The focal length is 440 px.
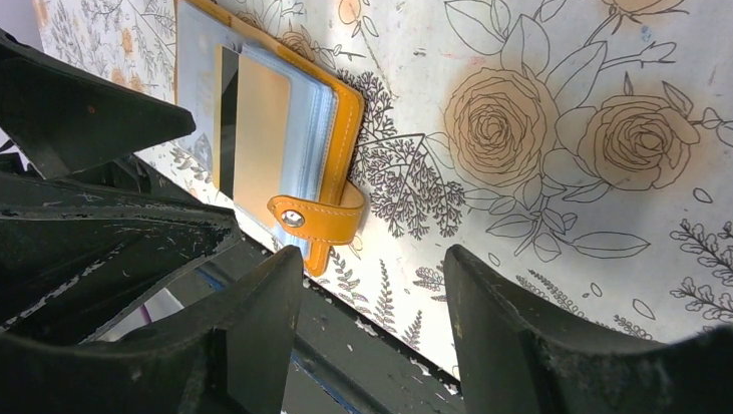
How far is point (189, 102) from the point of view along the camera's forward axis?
0.263 m

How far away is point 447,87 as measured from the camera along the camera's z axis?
0.149 m

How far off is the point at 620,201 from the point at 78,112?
8.98 inches

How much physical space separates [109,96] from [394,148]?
14.1cm

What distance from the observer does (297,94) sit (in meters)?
0.188

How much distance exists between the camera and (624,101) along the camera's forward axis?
11.2 cm

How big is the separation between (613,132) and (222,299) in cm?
10.9

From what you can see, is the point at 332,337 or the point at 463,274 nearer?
the point at 463,274

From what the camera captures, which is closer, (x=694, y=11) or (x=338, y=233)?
(x=694, y=11)

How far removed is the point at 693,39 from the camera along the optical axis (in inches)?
3.88

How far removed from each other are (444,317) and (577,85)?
0.338ft

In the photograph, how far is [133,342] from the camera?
6.8cm

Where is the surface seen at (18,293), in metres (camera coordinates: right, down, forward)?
(-0.107, 0.027, 0.135)

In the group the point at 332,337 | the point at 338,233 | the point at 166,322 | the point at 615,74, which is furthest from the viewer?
the point at 332,337

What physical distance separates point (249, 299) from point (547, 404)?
6.2cm

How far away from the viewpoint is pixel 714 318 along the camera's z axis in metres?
0.111

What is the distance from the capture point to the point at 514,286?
102mm

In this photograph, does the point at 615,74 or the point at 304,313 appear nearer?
the point at 615,74

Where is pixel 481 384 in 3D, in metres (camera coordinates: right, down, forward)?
(0.026, 0.040, 0.098)

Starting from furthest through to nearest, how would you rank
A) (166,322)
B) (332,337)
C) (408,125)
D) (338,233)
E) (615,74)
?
(332,337)
(338,233)
(408,125)
(615,74)
(166,322)

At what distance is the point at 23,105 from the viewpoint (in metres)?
0.194

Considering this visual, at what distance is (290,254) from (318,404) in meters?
0.172

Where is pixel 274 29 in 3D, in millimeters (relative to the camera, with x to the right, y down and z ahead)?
(-44, -85, 207)
